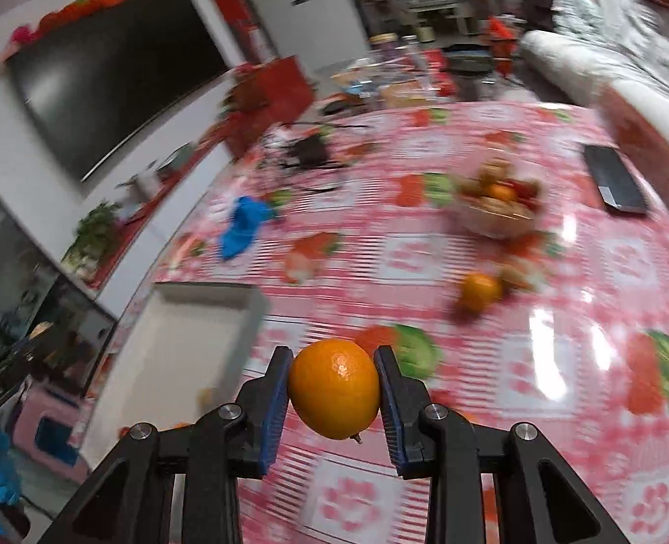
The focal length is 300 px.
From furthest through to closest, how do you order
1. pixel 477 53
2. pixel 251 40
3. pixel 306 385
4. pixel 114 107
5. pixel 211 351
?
pixel 251 40 → pixel 114 107 → pixel 477 53 → pixel 211 351 → pixel 306 385

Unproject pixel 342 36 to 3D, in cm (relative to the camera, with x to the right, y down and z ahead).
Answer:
(11.3, -343.1, 342.8)

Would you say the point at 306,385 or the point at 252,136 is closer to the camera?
the point at 306,385

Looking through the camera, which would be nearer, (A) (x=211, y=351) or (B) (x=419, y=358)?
(B) (x=419, y=358)

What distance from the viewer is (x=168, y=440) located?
6.4 cm

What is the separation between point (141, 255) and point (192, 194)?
0.57 metres

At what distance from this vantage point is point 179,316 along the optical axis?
0.38m

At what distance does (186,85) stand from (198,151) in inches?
24.79

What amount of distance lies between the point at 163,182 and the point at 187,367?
1895 mm

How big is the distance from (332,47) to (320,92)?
1.44m

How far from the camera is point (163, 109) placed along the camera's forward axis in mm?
1722

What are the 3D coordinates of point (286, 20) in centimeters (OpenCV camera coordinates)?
(-69.9, -370.5, 328.9)

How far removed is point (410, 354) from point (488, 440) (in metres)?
0.18

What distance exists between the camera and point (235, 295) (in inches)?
13.52

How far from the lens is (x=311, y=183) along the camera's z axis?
0.49 m

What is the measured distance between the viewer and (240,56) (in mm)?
2577

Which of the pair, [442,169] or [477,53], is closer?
[442,169]

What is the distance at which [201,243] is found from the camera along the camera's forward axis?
48.7 centimetres

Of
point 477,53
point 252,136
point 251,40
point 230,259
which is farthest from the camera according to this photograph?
point 251,40

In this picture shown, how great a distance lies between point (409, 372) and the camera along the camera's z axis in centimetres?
23.4

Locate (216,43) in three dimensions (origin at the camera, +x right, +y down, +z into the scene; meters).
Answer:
(-1.105, -2.140, 2.081)

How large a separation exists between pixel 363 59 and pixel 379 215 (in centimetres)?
100.2

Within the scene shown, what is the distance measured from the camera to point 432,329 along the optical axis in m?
0.25
